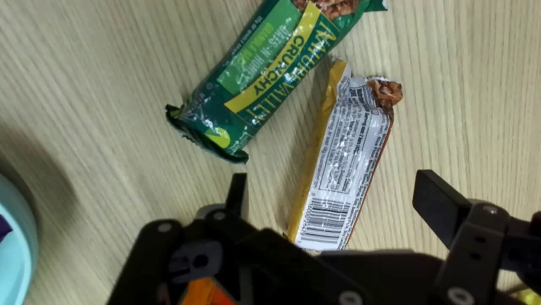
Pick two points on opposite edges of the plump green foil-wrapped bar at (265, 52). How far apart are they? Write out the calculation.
Actual size ≈ 3.9 cm
Edge pixels: (242, 31), (299, 83)
Size in pixels = √((299 − 242)² + (83 − 31)²) = 77 px
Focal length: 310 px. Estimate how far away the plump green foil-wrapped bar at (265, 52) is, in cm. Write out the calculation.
Depth = focal length × actual size / size in pixels = 310 × 3.9 / 77 = 15.7 cm
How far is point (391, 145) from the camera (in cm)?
20.6
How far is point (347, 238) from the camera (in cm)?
20.1
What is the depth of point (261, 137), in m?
0.194
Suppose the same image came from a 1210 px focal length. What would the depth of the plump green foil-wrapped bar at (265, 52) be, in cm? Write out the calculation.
Depth = focal length × actual size / size in pixels = 1210 × 3.9 / 77 = 61.3 cm
